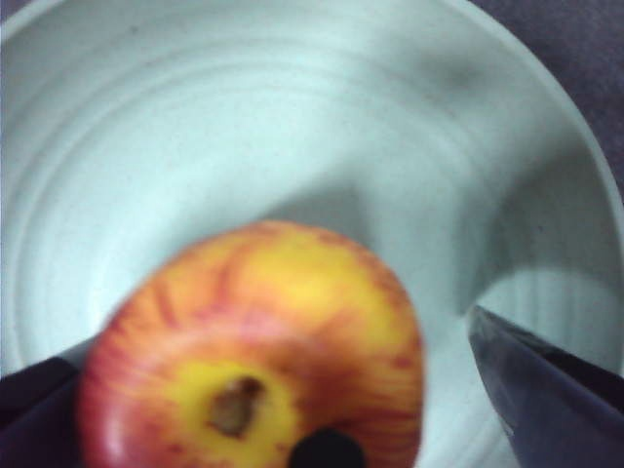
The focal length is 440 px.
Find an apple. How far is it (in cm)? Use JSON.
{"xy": [274, 335], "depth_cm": 6.9}
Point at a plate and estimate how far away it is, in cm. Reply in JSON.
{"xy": [395, 124], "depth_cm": 12.2}
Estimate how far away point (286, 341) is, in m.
0.07
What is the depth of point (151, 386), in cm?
6.8
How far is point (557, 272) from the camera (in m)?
0.12
